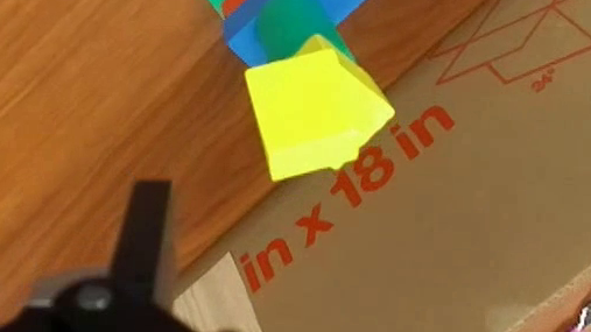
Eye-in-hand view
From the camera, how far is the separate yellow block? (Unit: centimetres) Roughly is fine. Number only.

27

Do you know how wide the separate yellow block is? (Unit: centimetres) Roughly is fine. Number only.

4

